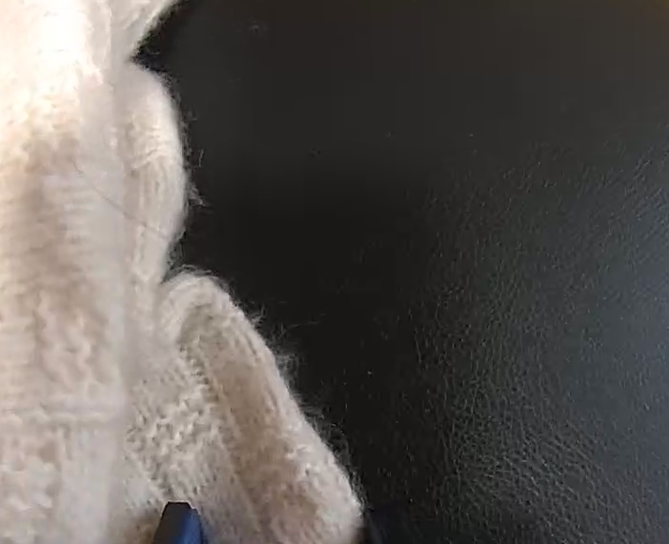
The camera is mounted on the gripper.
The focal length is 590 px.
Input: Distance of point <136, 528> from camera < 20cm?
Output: yes
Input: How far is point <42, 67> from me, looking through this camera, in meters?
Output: In camera coordinates, point <42, 67> has a depth of 0.12m.
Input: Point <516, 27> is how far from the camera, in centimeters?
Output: Point <516, 27> appears at a camera distance of 20cm.
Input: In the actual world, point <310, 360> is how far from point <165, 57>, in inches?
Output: Measured point to point, point <310, 360> and point <165, 57> are 4in apart.
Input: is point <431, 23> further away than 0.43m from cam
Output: no
